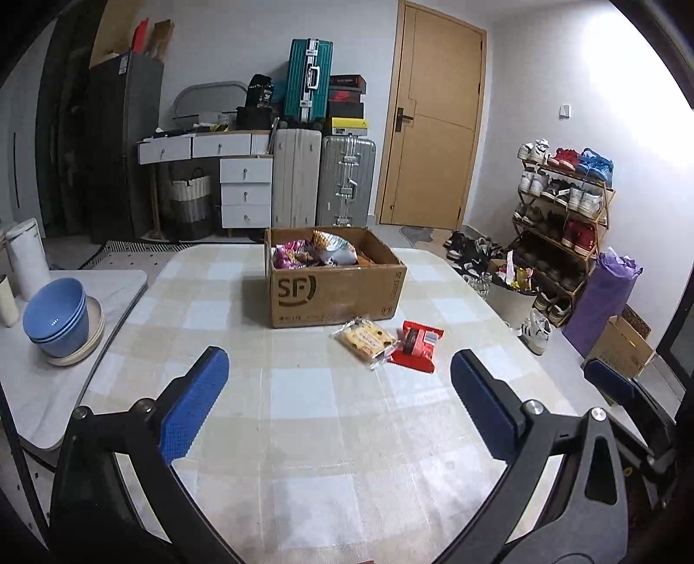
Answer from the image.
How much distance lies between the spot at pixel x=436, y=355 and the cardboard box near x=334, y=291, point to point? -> approx 22.5 centimeters
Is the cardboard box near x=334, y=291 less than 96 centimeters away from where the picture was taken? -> yes
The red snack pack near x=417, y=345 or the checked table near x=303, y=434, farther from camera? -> It's the red snack pack.
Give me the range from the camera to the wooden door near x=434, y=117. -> The wooden door near x=434, y=117 sits about 247.1 centimeters away.
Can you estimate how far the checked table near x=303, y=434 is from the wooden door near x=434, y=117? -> They're about 308.9 centimeters apart.
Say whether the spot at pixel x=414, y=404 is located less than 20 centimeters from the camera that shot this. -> no
